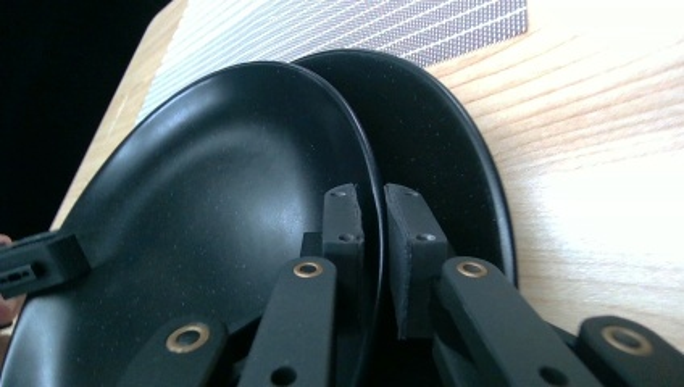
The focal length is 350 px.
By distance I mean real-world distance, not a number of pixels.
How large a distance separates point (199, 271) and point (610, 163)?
182mm

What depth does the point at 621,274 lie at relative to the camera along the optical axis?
0.097 m

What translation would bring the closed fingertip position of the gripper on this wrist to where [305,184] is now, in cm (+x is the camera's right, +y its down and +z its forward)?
(-2.5, -1.0, 4.3)

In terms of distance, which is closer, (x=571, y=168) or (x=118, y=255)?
(x=571, y=168)

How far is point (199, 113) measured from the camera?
0.673 ft

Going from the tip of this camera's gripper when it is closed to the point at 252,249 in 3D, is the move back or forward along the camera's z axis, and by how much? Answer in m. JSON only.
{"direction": "forward", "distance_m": 0.056}

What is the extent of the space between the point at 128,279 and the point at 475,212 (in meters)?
0.197

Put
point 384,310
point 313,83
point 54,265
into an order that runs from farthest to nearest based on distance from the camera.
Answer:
point 54,265 → point 313,83 → point 384,310

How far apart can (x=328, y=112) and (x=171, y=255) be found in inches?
5.01

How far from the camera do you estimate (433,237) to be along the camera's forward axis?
74 mm

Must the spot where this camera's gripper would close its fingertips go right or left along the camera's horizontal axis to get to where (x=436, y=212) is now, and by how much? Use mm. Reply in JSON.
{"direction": "right", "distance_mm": 18}

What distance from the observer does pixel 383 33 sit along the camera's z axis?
0.203 metres

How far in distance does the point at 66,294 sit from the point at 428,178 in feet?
0.693

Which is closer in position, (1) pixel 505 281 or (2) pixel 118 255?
(1) pixel 505 281

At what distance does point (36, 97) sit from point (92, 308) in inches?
47.25

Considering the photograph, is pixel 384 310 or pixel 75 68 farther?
pixel 75 68

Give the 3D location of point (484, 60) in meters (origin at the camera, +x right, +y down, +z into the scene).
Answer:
(0.063, -0.058, 0.153)

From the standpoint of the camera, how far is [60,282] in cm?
18.7

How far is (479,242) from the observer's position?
8.5cm

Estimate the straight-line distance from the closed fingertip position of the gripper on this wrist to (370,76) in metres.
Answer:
0.050

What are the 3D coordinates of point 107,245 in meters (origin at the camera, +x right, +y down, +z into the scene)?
(-0.142, 0.032, 0.211)

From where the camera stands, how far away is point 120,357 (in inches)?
7.00

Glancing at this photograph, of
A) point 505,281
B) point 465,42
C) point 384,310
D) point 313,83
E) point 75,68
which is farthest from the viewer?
point 75,68

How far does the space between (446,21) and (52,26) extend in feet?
4.392

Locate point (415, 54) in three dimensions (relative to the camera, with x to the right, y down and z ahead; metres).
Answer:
(0.038, -0.072, 0.180)

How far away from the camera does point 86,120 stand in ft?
3.716

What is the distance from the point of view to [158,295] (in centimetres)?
18.9
